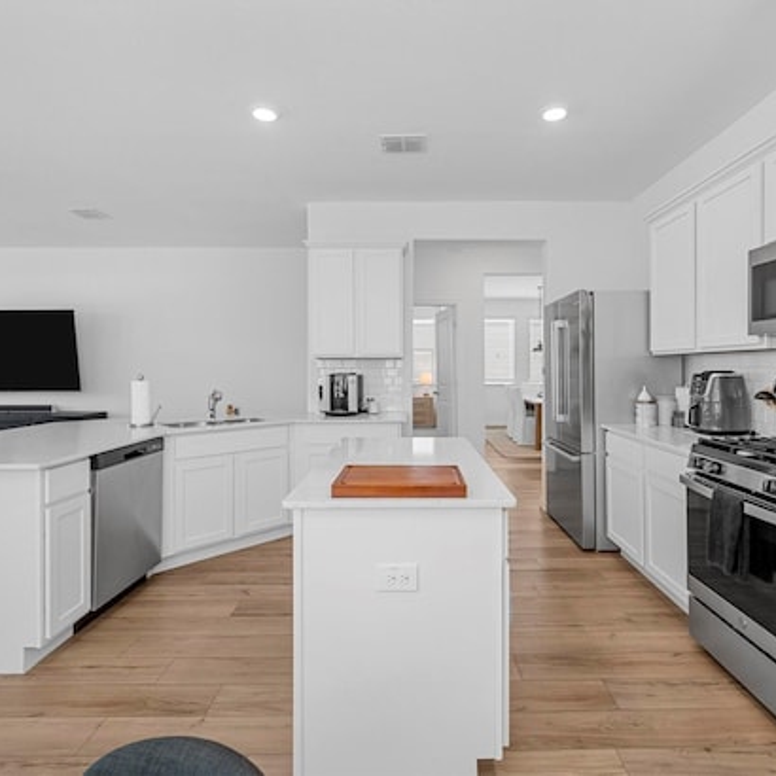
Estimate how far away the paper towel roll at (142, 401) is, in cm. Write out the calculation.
Opposite edges: (140, 375), (140, 427)
True size ~ 33.6 cm
Size in the image = 427 - 375 = 52 px
Focal length ~ 620 px
Distance from the camera = focal length * true size / size in the image = 620 * 33.6 / 52 = 400.6 cm
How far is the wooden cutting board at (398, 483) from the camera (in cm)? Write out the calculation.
Opposite edges: (332, 483), (466, 483)
True size ~ 39.6 cm
Size in the image = 466 - 332 = 134 px
Distance from the camera = focal length * true size / size in the image = 620 * 39.6 / 134 = 183.2 cm
